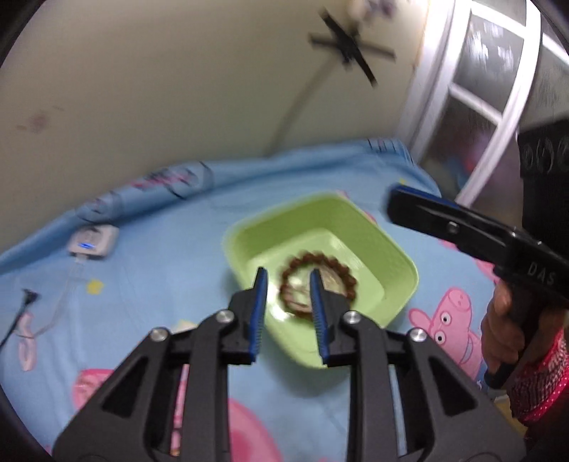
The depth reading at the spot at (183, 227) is 0.28 m.
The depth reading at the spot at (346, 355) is 0.06 m.
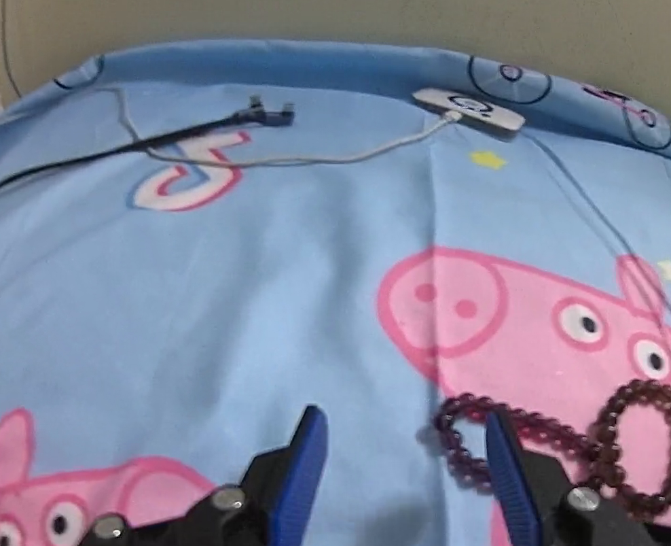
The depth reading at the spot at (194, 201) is 0.23 m.
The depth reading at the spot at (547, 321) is 0.18 m.
